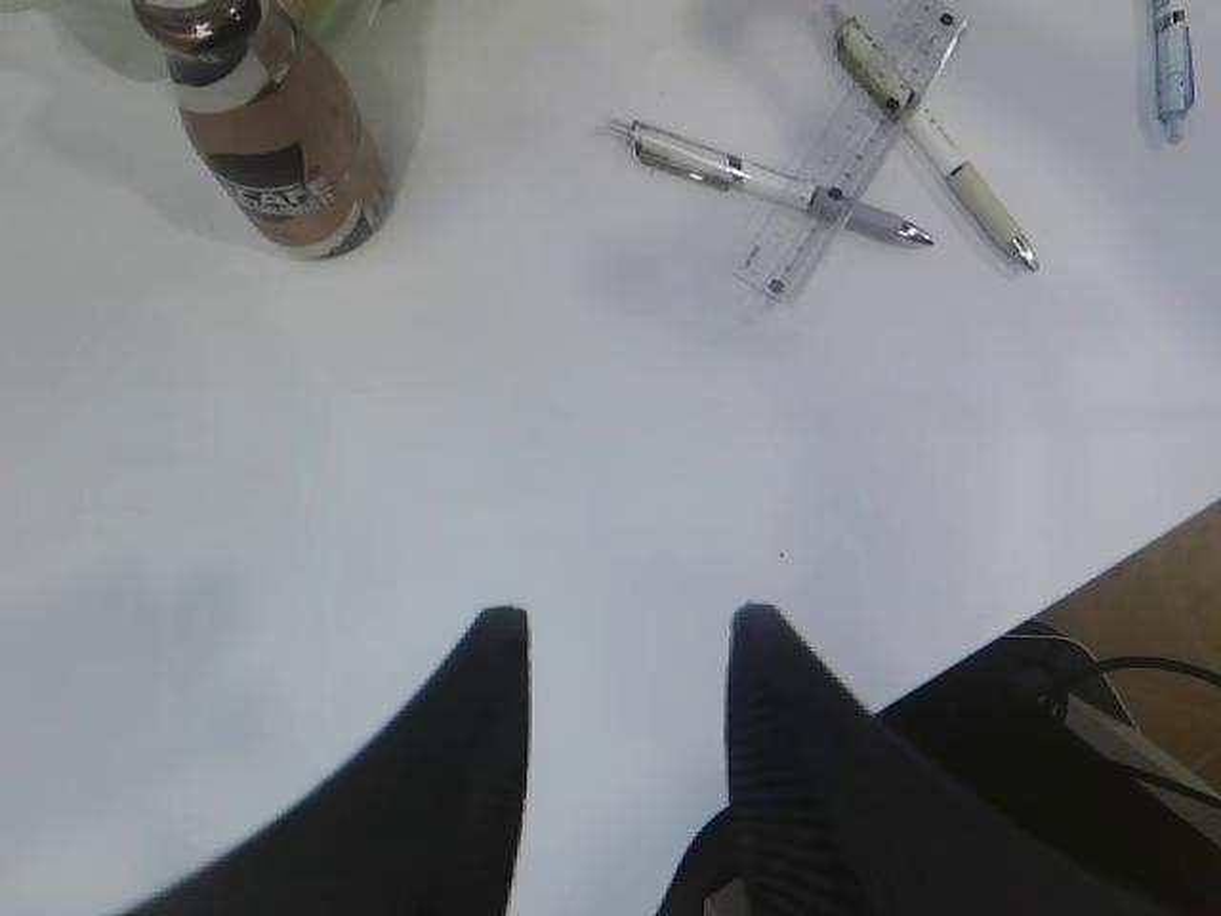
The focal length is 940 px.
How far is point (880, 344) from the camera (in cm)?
39.9
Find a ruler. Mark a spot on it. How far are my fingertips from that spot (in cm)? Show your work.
Where the fingertips would meet: at (629, 674), depth ≈ 12.0 cm
Ruler: at (786, 247), depth ≈ 40.6 cm
Ahead = object depth − fingertip depth = 40.6 − 12.0 = 28.6 cm
Right of the fingertips ≈ 7.3 cm
Down from the fingertips ≈ -10.9 cm
Distance = √(ahead² + right² + down²) = √(28.6² + 7.3² + (-10.9)²) = 31.5 cm
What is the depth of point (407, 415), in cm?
38.6
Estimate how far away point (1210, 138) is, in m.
0.424
